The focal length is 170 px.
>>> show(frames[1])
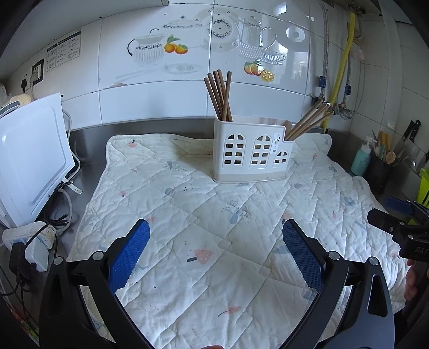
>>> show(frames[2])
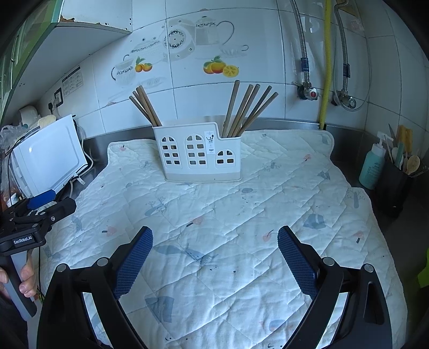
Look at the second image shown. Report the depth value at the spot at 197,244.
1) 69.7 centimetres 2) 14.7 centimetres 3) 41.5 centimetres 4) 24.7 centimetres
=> 4)
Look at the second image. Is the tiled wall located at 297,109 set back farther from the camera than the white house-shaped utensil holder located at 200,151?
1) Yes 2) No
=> 1)
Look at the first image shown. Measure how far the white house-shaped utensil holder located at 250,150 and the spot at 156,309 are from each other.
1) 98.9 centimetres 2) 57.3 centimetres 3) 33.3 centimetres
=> 3)
